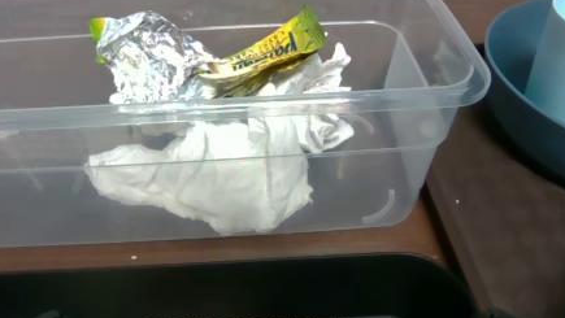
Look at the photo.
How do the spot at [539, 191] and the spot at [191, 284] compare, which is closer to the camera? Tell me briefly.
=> The spot at [191, 284].
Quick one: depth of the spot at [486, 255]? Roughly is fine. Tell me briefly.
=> 225 millimeters from the camera.
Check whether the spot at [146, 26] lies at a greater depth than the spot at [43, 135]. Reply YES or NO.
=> YES
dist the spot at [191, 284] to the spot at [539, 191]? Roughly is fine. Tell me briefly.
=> Somewhere around 212 millimeters.
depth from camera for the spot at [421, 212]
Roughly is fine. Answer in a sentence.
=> The spot at [421, 212] sits about 248 millimeters away.
